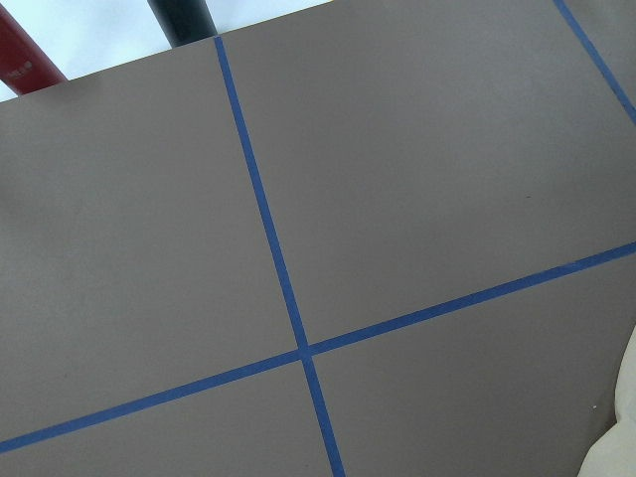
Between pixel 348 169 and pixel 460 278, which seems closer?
pixel 460 278

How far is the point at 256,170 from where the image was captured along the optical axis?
0.502 meters

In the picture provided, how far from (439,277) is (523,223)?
0.331 feet

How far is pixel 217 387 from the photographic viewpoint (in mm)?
428

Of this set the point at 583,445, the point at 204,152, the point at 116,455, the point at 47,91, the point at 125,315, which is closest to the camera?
the point at 583,445

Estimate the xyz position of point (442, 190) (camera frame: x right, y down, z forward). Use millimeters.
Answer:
(127, -52, 475)

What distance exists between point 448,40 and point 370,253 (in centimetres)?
27.8

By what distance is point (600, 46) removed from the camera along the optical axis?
51.7 centimetres

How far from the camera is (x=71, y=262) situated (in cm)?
48.4

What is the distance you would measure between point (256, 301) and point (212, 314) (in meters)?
0.045

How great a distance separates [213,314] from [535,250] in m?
0.318

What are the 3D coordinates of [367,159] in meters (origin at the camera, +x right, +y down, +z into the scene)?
(0.052, -0.087, 0.495)

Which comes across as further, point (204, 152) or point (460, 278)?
point (204, 152)

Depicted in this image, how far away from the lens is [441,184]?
477mm

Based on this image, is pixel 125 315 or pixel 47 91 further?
pixel 47 91

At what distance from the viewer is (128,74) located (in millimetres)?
562

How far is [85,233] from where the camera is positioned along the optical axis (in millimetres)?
494

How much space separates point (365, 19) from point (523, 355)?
41.8cm

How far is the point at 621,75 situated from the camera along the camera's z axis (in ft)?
1.646

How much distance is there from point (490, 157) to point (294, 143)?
0.208 metres

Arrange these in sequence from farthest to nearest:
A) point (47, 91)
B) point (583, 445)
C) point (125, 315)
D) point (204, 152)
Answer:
point (47, 91), point (204, 152), point (125, 315), point (583, 445)

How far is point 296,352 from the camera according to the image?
1.419 feet

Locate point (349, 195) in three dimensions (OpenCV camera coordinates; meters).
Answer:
(0.032, -0.048, 0.482)
